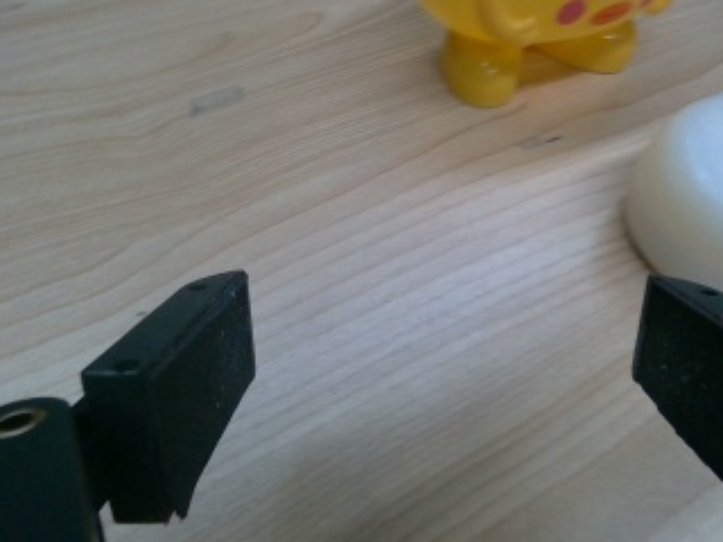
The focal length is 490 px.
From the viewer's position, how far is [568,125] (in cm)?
18.8

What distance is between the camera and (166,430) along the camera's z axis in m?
0.066

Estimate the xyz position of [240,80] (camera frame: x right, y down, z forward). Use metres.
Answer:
(-0.048, -0.077, 0.201)

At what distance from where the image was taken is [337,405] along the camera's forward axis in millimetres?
131

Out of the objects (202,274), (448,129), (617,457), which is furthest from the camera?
(448,129)

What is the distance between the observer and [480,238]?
0.522ft

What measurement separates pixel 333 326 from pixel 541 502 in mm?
71

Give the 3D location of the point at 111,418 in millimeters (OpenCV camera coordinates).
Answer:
(-32, 19, 64)

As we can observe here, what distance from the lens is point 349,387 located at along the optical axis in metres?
0.133

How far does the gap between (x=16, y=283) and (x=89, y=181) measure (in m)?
0.041

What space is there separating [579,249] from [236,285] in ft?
0.382

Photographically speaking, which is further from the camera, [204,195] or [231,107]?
[231,107]

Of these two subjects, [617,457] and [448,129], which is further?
[448,129]

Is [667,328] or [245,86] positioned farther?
[245,86]

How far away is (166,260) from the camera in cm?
15.5

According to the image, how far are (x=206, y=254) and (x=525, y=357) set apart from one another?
0.101 m

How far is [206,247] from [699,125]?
15.3 cm

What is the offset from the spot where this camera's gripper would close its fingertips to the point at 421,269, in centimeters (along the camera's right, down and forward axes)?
(0.1, -0.8, 4.0)

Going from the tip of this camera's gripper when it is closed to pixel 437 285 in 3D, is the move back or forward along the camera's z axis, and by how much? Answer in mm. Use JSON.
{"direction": "forward", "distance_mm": 37}

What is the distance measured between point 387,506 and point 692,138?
0.132m

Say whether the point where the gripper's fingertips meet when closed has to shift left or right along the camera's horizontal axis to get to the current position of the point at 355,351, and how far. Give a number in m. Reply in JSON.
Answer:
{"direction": "left", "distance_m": 0.019}

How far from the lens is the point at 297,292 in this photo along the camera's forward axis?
0.149 m

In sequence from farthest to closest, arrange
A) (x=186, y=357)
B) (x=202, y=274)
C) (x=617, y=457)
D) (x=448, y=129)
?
(x=448, y=129) → (x=202, y=274) → (x=617, y=457) → (x=186, y=357)

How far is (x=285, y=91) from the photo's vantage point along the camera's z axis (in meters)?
0.198

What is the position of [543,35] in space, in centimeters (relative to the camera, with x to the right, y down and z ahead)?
(6.2, -8.1, 16.3)

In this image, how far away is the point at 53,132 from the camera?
0.185m

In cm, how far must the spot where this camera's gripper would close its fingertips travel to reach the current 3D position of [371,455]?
4.3
